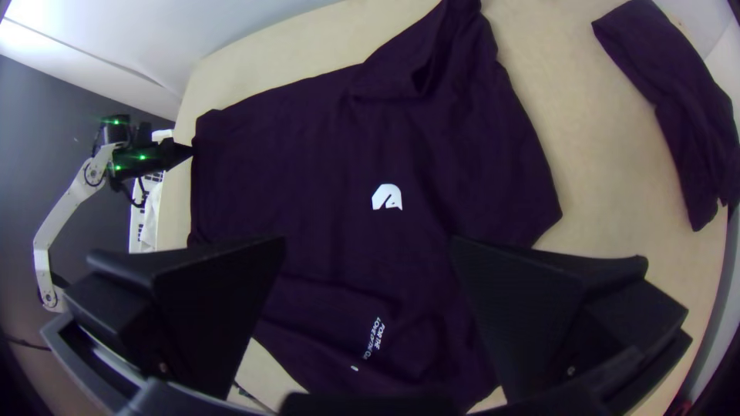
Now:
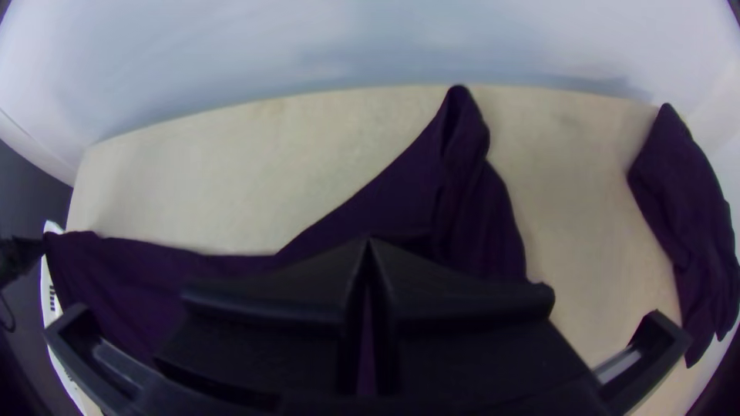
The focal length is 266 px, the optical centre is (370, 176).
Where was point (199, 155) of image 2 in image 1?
[312, 31]
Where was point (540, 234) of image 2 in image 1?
[516, 49]
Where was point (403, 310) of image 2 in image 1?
on the gripper
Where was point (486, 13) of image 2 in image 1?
out of view
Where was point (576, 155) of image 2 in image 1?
[547, 14]
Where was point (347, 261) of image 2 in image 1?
on the gripper
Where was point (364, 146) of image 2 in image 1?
[413, 12]
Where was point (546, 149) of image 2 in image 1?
[523, 10]
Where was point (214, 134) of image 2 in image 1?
[323, 19]
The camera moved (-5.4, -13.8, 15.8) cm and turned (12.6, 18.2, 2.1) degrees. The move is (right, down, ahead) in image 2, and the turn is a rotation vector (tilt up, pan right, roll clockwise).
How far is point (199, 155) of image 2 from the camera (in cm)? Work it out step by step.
In image 1: (312, 31)
Lens distortion: too large to triangulate
Estimated depth ≈ 24.8 cm
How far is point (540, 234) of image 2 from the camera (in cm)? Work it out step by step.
In image 1: (516, 49)
Lens distortion: too large to triangulate
Estimated depth ≈ 17.0 cm
